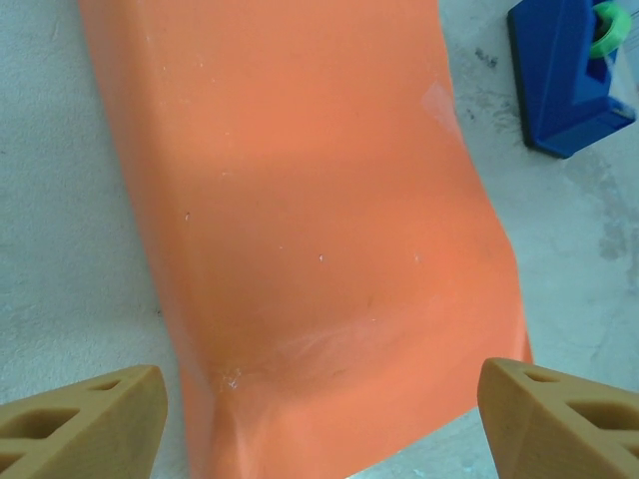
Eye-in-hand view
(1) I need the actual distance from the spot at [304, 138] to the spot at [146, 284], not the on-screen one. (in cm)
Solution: 9.8cm
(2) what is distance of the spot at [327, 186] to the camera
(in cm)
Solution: 15.1cm
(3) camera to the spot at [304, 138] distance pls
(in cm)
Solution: 15.1cm
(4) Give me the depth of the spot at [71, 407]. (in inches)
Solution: 2.8in
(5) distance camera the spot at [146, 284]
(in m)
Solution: 0.177m
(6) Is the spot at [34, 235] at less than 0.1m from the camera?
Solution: no
